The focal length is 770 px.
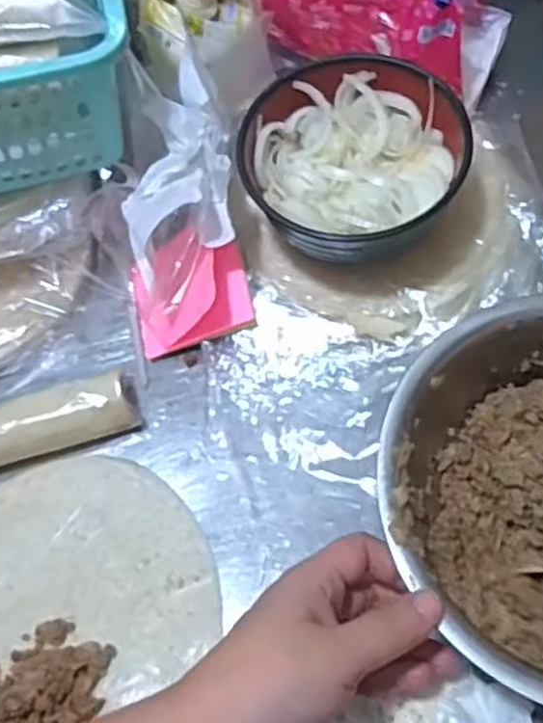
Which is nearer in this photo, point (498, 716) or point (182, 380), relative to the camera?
point (498, 716)

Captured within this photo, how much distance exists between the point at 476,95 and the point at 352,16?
10.7cm

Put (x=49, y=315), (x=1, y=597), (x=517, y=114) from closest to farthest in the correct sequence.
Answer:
(x=1, y=597)
(x=49, y=315)
(x=517, y=114)

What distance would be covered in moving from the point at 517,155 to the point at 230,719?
40.0 cm

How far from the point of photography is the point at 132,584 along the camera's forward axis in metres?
0.457

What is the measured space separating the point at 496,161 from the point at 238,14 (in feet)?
0.677

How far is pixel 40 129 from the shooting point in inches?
17.42

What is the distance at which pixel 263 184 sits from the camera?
49.9cm

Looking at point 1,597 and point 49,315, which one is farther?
point 49,315

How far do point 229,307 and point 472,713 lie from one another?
0.258m

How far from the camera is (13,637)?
1.481 ft

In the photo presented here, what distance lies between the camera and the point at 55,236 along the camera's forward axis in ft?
1.642

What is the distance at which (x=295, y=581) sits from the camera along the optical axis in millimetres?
358

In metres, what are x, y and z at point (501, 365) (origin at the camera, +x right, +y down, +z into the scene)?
(0.131, 0.001, 0.443)

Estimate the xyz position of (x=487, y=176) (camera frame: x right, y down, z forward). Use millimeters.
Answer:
(150, -129, 522)

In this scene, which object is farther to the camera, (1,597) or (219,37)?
(219,37)

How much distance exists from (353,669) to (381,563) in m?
0.057

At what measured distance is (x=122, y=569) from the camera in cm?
46.2

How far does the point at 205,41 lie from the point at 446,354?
0.924 ft

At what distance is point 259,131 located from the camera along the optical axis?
0.494m

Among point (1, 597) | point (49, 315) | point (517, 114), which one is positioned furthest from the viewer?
point (517, 114)

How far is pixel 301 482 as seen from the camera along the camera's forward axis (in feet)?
1.554

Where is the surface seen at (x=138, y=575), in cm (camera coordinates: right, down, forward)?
(-7.5, 11.9, 45.9)
